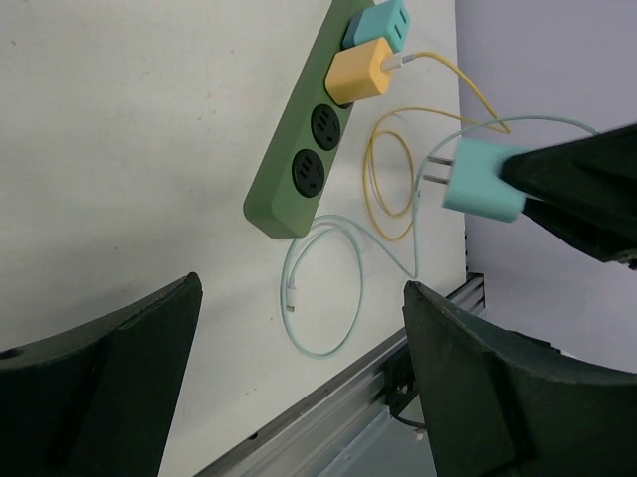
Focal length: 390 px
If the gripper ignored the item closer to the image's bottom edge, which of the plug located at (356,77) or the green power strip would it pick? The plug
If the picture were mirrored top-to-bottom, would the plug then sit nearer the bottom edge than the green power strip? Yes
